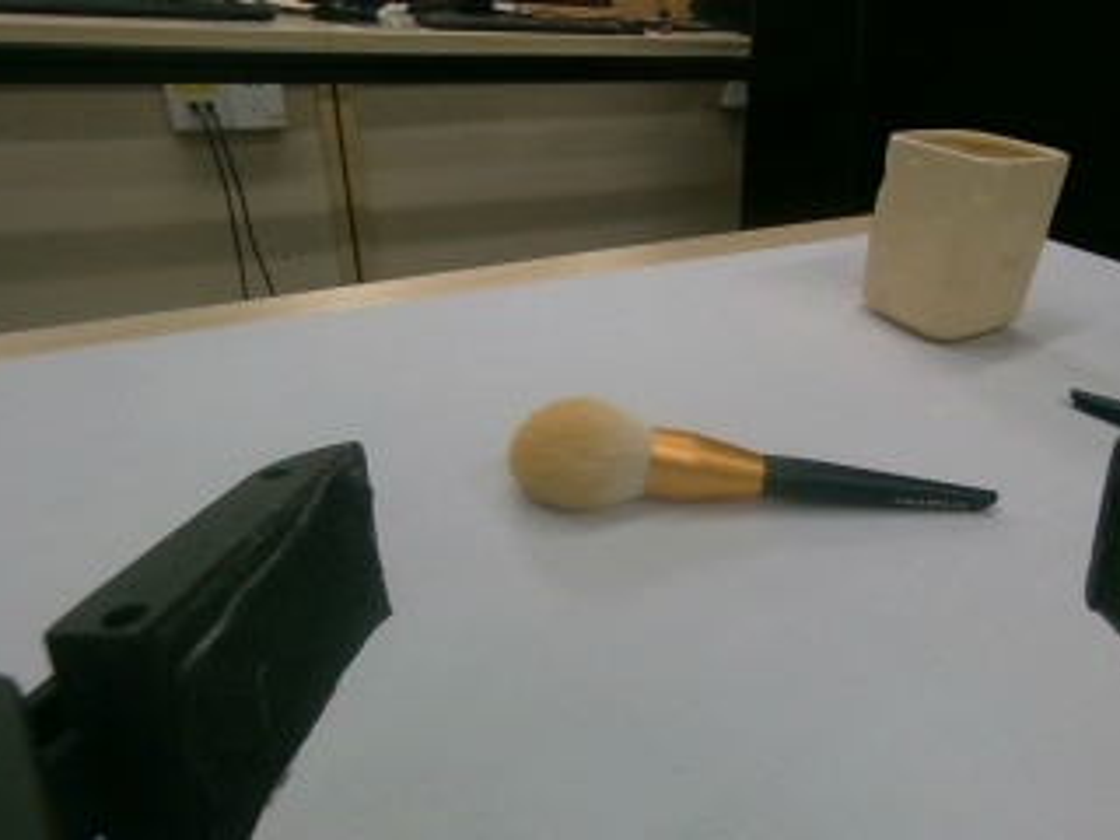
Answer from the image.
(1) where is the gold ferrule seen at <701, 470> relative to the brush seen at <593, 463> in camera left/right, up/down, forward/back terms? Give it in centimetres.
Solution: 4.1 to the right, 0.3 down, 1.3 forward
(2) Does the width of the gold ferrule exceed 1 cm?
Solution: yes
